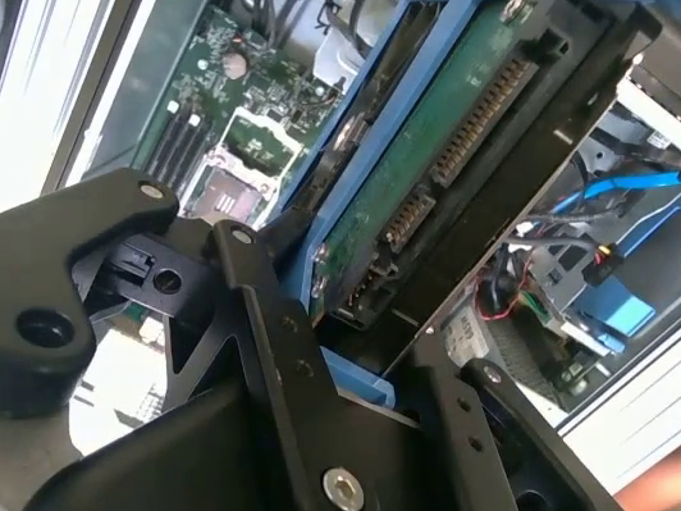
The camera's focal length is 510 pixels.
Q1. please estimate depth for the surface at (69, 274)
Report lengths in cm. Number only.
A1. 7.5

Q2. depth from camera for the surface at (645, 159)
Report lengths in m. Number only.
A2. 0.334

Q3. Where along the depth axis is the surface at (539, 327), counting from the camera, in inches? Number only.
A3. 18.2

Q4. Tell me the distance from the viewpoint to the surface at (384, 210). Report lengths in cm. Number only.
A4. 11.5

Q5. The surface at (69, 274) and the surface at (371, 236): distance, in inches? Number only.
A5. 2.5

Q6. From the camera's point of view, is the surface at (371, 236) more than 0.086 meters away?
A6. yes

